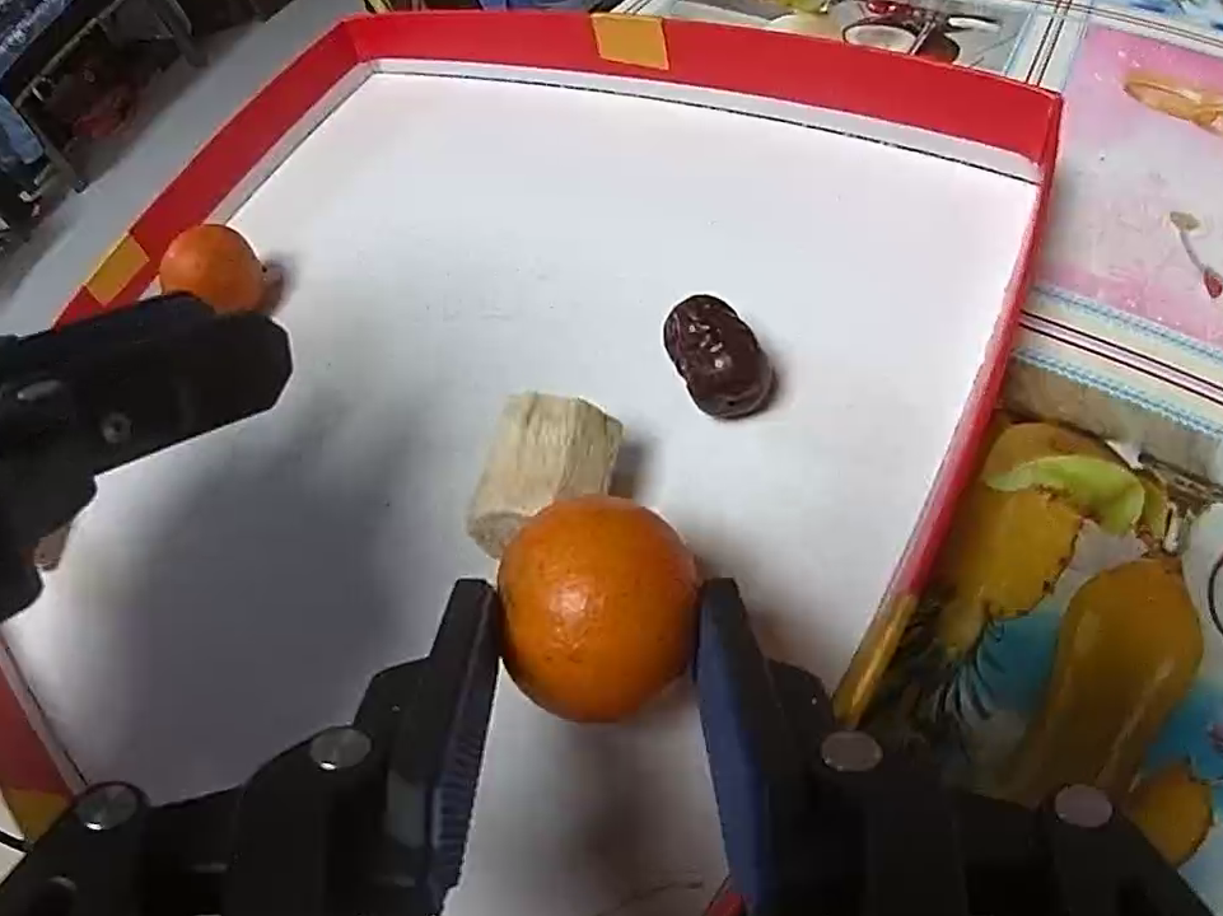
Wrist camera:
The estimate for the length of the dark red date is 2.6 cm.
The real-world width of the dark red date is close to 1.7 cm.
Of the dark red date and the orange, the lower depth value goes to the orange.
